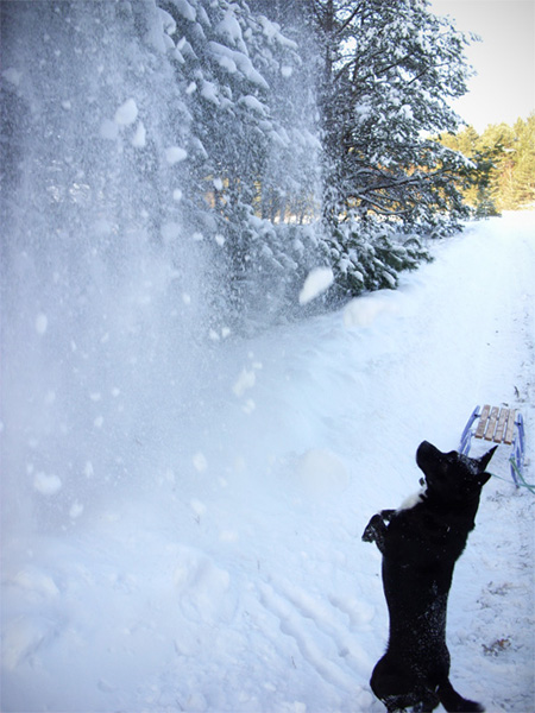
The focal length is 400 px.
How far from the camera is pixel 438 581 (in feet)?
8.21

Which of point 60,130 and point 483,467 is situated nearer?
point 483,467

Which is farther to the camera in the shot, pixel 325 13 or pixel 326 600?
pixel 325 13

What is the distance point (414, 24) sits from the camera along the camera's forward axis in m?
8.30

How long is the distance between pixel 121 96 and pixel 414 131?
7.77m

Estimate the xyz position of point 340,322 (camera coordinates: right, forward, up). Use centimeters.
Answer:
(172, 952, 80)

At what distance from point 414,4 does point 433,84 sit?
1.77 metres

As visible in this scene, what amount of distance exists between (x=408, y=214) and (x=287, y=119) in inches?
235

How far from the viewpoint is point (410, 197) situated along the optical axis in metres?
11.4

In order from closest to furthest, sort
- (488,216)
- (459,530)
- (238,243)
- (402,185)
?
(459,530)
(238,243)
(402,185)
(488,216)

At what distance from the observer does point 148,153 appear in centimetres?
506

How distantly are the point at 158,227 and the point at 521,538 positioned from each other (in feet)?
18.7

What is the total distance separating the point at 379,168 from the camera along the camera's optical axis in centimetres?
1109

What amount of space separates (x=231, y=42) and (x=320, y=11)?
559cm

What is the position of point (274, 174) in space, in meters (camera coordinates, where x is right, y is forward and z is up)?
(0.11, 6.72, 3.03)

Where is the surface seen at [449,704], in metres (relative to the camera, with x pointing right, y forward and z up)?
(1.05, 2.34, -2.01)

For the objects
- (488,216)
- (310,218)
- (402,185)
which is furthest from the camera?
(488,216)

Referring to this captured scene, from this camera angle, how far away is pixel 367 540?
2.75 metres

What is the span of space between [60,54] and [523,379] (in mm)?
8776

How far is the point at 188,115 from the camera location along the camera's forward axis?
505cm

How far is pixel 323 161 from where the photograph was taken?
8.41 meters

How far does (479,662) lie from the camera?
10.4 feet

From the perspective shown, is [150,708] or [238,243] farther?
[238,243]
